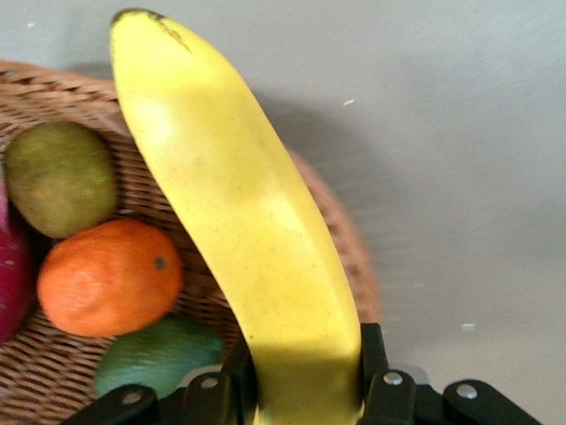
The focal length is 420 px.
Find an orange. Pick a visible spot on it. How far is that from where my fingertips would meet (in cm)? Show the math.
Where the fingertips would meet: at (311, 344), depth ~ 16.4 cm
Orange: at (110, 282), depth ~ 21.5 cm
Ahead = object depth - fingertip depth = 21.5 - 16.4 = 5.1 cm
Right of the fingertips ~ -10.8 cm
Down from the fingertips ~ -1.3 cm
Total distance = sqrt(ahead**2 + right**2 + down**2) = sqrt(5.1**2 + (-10.8)**2 + (-1.3)**2) = 12.0 cm
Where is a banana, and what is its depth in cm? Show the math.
Pixel: (215, 155)
Edges: (194, 243), (313, 201)
Span in the image = sqrt((313 - 194)**2 + (243 - 201)**2) = 126 px
True span ~ 3.5 cm
Distance from the camera = focal length * true span / span in the image = 420 * 3.5 / 126 = 11.7 cm
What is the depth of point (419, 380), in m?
0.298
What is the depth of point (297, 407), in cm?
12.9
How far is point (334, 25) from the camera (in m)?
0.250
